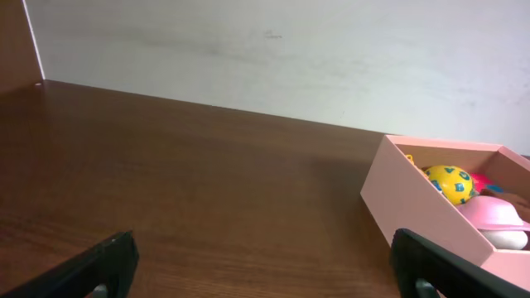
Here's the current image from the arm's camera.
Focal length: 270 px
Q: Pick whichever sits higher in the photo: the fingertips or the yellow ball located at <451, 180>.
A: the yellow ball located at <451, 180>
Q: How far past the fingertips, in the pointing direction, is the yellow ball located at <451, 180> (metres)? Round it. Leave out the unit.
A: 0.22
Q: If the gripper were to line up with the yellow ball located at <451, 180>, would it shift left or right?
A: right
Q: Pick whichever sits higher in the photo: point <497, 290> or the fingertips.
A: the fingertips
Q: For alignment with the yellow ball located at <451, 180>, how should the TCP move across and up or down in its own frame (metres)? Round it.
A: right 0.24 and down 0.12
